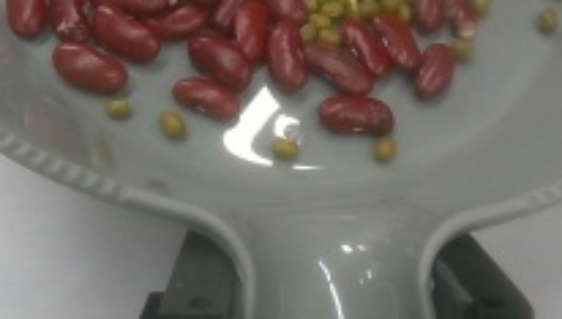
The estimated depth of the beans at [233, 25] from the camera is 16.7 centimeters.
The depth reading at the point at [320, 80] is 16.3 centimeters.
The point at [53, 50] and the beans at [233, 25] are 4.8 centimeters apart.
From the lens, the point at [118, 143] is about 14.0 centimeters away.
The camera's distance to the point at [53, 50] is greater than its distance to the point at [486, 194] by 3.6 centimeters.
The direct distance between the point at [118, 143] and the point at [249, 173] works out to 3.2 centimeters.
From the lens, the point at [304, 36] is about 16.7 centimeters away.
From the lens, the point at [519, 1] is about 17.7 centimeters away.
